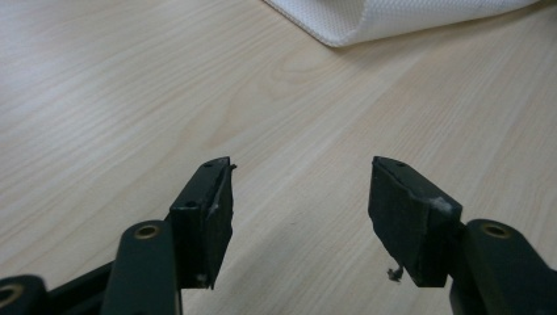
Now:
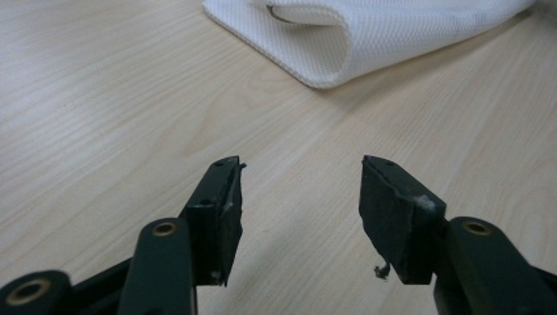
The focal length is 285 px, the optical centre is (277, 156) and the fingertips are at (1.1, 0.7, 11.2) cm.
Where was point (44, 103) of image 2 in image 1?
[64, 97]
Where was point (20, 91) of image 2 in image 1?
[35, 88]
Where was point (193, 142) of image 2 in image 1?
[218, 133]
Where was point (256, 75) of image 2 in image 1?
[279, 66]
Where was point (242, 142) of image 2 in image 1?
[267, 133]
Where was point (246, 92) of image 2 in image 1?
[268, 83]
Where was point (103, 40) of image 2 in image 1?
[123, 30]
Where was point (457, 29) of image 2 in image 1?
[480, 5]
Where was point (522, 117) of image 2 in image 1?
out of view
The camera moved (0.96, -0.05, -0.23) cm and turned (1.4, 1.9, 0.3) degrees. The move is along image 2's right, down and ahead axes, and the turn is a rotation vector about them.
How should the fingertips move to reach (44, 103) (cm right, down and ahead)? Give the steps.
In image 1: (64, 97)
Lens distortion: small
Without the rotation = (64, 97) rotated by (-1.4, -1.9, -0.3) degrees = (50, 104)
Shift in x = 50 − 44 = 6 px, too small to triangulate
Depth ≈ 19.2 cm
Right of the camera ≈ -15.9 cm
Down from the camera ≈ -3.7 cm
From the fingertips = (right, down, depth) − fingertips = (-15.9, -3.7, 19.2) − (1.1, 0.7, 11.2) = (-17.0, -4.4, 8.0) cm
Would the fingertips close on that exact spot? no
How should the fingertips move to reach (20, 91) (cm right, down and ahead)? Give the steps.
In image 1: (35, 88)
Lens distortion: small
Without the rotation = (35, 88) rotated by (-1.4, -1.9, -0.3) degrees = (19, 95)
Shift in y = 95 − 91 = 4 px, too small to triangulate
Depth ≈ 19.8 cm
Right of the camera ≈ -18.0 cm
Down from the camera ≈ -4.6 cm
From the fingertips = (right, down, depth) − fingertips = (-18.0, -4.6, 19.8) − (1.1, 0.7, 11.2) = (-19.1, -5.3, 8.6) cm
Would the fingertips close on that exact spot? no
